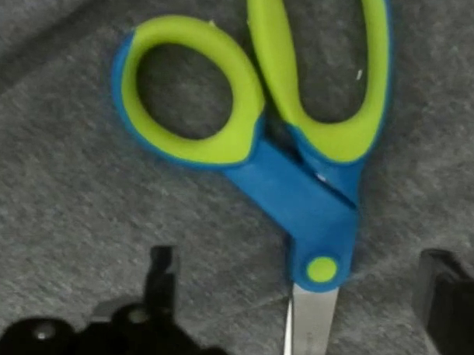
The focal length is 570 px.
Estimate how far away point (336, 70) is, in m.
0.173
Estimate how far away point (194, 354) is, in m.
0.099
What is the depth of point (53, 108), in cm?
17.6
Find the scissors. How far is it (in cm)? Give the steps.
Position in the image: (301, 185)
Opposite edges: (124, 122), (360, 175)
Apparent size = √((360 − 124)² + (175 − 122)²) = 242 px
True size ≈ 7.4 cm
Depth = focal length × true size ÷ apparent size = 570 × 7.4 ÷ 242 = 17.4 cm
